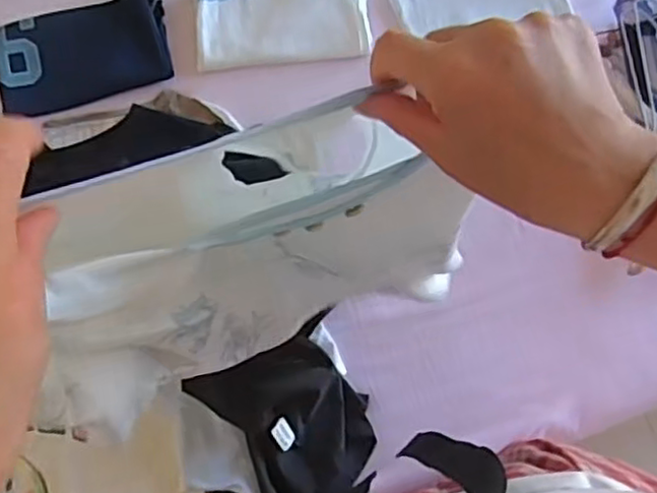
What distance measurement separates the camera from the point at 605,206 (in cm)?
26.4

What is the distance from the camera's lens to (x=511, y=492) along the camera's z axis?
0.403 m

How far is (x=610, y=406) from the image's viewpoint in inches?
33.92

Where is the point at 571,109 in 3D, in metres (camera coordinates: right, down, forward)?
(0.098, -0.055, 0.261)

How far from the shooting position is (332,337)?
2.908 ft

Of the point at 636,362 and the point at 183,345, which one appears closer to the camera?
the point at 183,345

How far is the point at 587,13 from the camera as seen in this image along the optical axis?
0.960 meters

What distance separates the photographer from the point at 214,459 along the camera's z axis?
0.834m

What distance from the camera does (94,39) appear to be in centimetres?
97.5

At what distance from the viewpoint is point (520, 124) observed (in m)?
0.260

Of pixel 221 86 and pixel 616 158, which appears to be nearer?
pixel 616 158

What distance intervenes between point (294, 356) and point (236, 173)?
305 millimetres

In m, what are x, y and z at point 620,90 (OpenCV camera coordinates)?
(0.406, -0.216, 0.895)

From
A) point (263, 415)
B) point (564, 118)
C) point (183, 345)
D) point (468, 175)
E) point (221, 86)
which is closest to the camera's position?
point (564, 118)

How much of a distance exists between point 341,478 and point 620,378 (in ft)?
1.255

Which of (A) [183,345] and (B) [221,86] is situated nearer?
(A) [183,345]

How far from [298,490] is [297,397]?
4.37 inches

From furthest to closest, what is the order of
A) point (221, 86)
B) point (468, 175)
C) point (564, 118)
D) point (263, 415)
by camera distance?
point (221, 86), point (263, 415), point (468, 175), point (564, 118)

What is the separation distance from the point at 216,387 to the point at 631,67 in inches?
27.07

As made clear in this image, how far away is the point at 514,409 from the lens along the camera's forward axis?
86.7cm

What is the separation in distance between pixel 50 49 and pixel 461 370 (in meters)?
0.735

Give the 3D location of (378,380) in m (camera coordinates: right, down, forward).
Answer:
(0.066, 0.175, 0.872)

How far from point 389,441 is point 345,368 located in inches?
4.23
